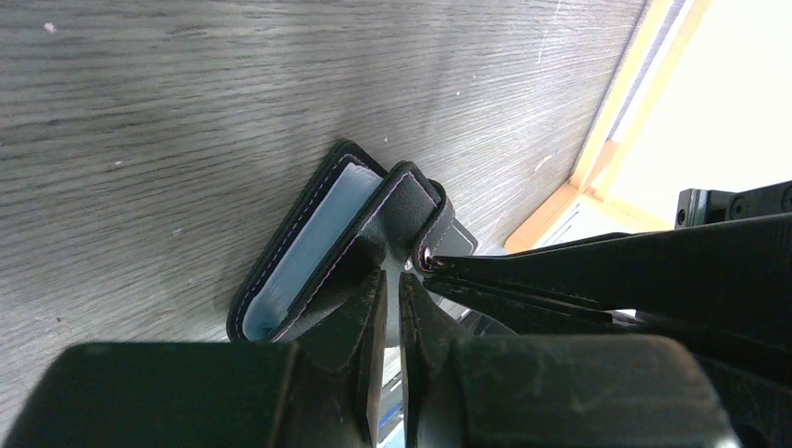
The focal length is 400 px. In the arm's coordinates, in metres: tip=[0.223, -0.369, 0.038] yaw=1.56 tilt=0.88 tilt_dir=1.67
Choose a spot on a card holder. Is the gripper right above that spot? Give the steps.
Card holder: pixel (370, 217)
Where the gripper would land: (343, 244)
Error right in the picture ≈ -0.007 m (measured parallel to the ground, though from here the point appears right of the landing spot)
Error up in the picture ≈ 0.036 m
Picture right, in the arm's axes = (cos(yaw), sin(yaw)) = (cos(1.56), sin(1.56)) = (0.011, 1.000)
Picture up, in the arm's axes = (-sin(yaw), cos(yaw)) = (-1.000, 0.011)
Move = error right × picture right + error up × picture up = -0.007 × (0.011, 1.000) + 0.036 × (-1.000, 0.011) = (-0.036, -0.007) m
Target = tip + move = (0.223, -0.369) + (-0.036, -0.007) = (0.187, -0.376) m
Length of the move = √((-0.036)² + (-0.007)²) = 0.037 m
Lined up (within 0.02 m)? 0.037 ≥ 0.02, so no
